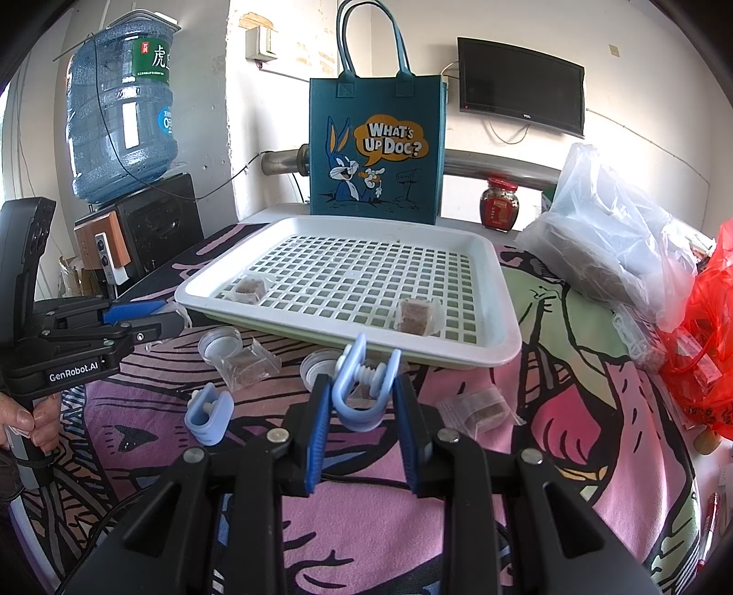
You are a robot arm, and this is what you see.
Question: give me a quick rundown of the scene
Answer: A gripper is holding a pale blue clip-like piece over a table with a colorful patterned cloth. A white lattice tray with small clear packets sits in the middle, with more packets, round lids and another blue piece in front of it. Behind are a teal cartoon bag, a jar with a red lid, plastic bags and a big water jug.

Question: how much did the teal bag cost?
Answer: Can't tell from the photo.

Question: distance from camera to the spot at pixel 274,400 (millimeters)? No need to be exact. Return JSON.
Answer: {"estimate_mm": 184}

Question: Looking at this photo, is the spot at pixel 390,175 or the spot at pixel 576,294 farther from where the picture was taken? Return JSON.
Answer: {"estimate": "spot at pixel 390,175"}

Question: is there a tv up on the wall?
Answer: Yes, a black flat-screen TV is mounted on the back wall.

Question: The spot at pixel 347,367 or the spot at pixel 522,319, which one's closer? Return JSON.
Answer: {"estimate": "spot at pixel 347,367"}

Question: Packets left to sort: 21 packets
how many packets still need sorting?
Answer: 21 packets

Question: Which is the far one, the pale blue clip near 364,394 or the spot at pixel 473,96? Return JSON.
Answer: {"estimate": "spot at pixel 473,96"}

